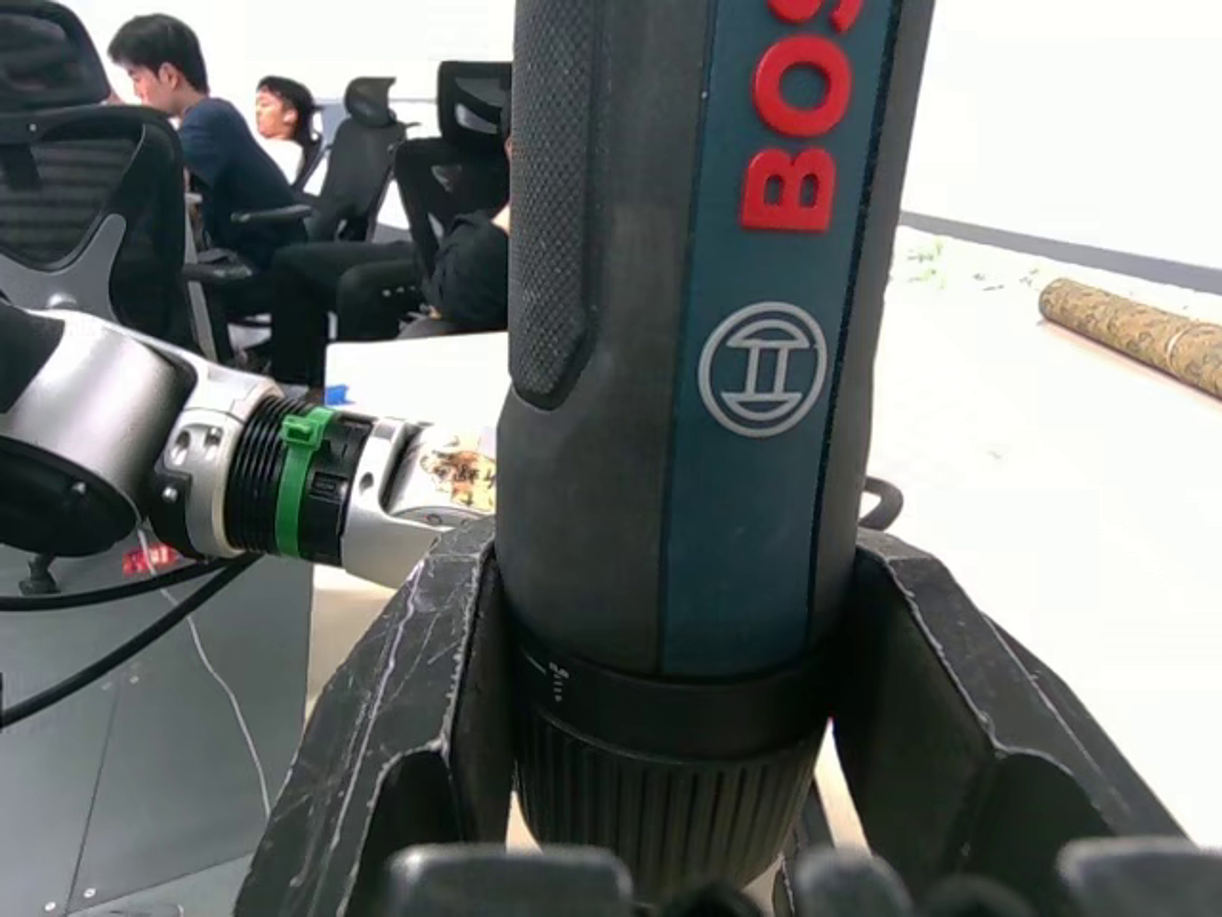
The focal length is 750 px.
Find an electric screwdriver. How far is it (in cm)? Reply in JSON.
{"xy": [711, 151], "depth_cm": 5.8}
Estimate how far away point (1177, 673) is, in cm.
27.9
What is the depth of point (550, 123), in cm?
6.1
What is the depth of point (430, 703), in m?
0.060
